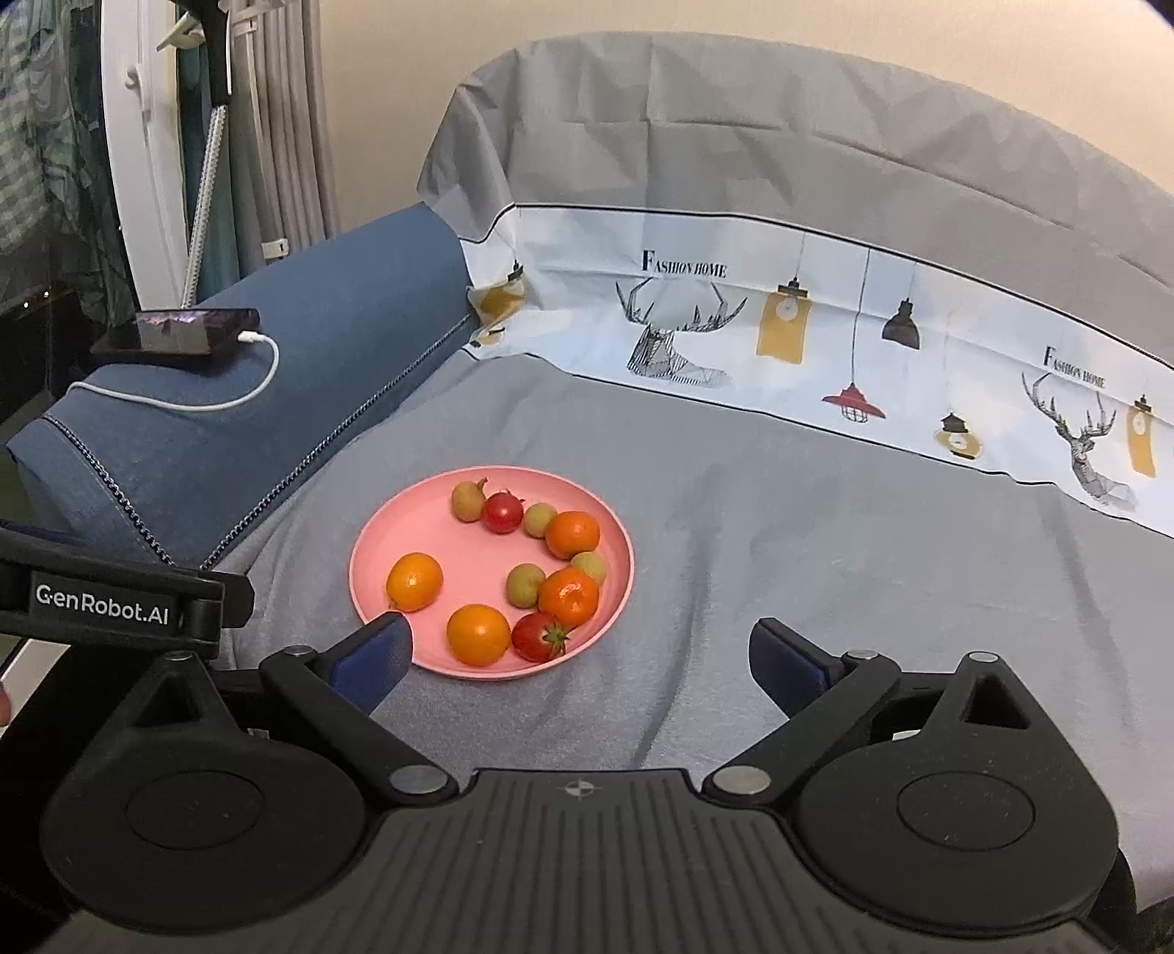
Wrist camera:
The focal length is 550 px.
Prompt: Determine the physical width of the pink plate at (475, 558). (in metres)
Response: approx. 0.195 metres

Prompt: I'd like the distance from the camera to the blue sofa armrest at (365, 312). (in metres)
Response: approx. 0.478 metres

Prompt: Can you tell me which is farther away, the small orange at (413, 581) or the pink plate at (475, 558)?
Response: the pink plate

